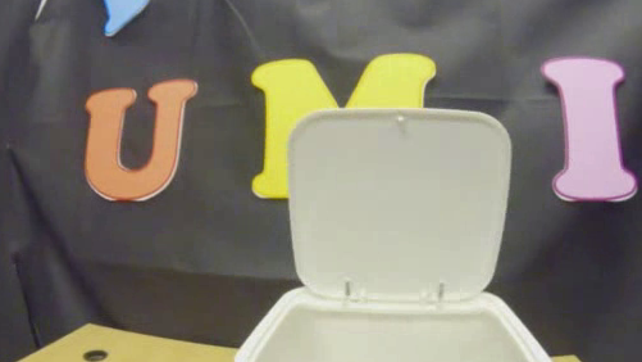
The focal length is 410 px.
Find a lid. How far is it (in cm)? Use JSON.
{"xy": [396, 171], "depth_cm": 36.1}
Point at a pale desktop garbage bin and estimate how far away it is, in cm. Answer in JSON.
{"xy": [391, 334], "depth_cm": 39.5}
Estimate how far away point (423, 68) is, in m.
0.699
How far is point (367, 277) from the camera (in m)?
0.395
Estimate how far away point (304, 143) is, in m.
0.358
